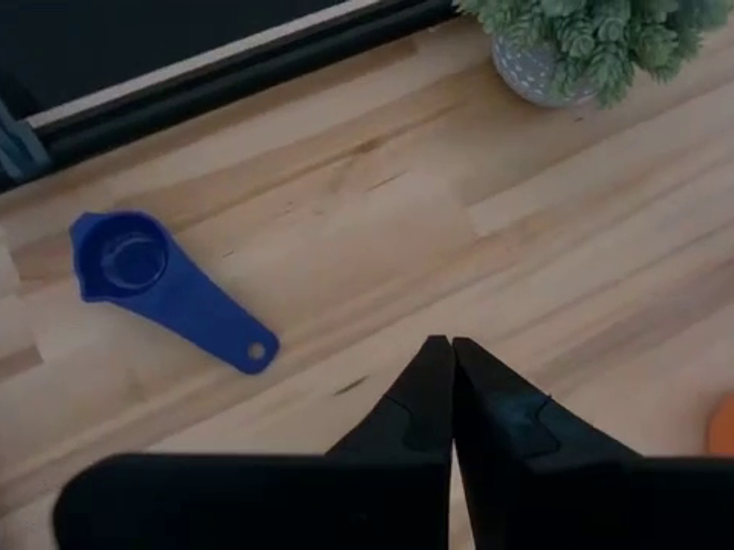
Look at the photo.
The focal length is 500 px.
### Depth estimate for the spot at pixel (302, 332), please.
Relative to the camera, the spot at pixel (302, 332) sits at a depth of 0.313 metres.

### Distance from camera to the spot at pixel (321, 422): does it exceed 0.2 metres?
Yes

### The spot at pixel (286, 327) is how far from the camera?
Looking through the camera, the spot at pixel (286, 327) is about 0.313 metres away.

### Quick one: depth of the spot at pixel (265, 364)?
From the viewpoint of this photo, the spot at pixel (265, 364) is 0.306 metres away.

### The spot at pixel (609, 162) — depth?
The camera sees the spot at pixel (609, 162) at a depth of 0.338 metres.

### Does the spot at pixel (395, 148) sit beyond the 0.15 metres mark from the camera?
Yes

